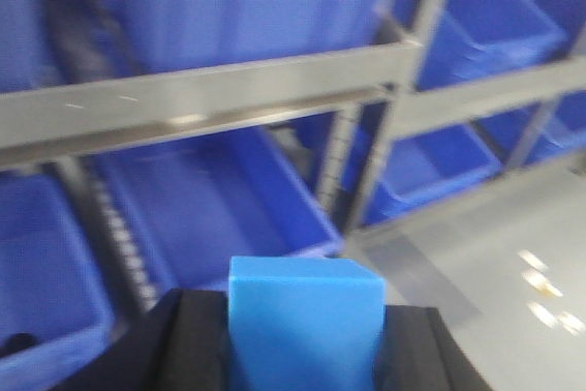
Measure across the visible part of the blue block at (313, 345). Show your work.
Physical span ≈ 3.1 cm
Endpoints: (233, 344), (377, 347)
Span in pixels = sqrt((377 - 233)^2 + (347 - 344)^2) = 144 px
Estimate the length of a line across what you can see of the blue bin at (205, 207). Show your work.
Physical span ≈ 33.9 cm
Endpoints: (132, 232), (297, 177)
Span in pixels = sqrt((297 - 132)^2 + (232 - 177)^2) = 174 px
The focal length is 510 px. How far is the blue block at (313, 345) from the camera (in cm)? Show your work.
Depth = focal length * physical span / span in pixels = 510 * 3.1 / 144 = 11.0 cm
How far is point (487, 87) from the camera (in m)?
1.138
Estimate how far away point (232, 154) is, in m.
1.249
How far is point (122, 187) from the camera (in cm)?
95.3
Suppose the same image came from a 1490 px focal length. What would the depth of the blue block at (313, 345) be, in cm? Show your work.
Depth = focal length * physical span / span in pixels = 1490 * 3.1 / 144 = 32.1 cm
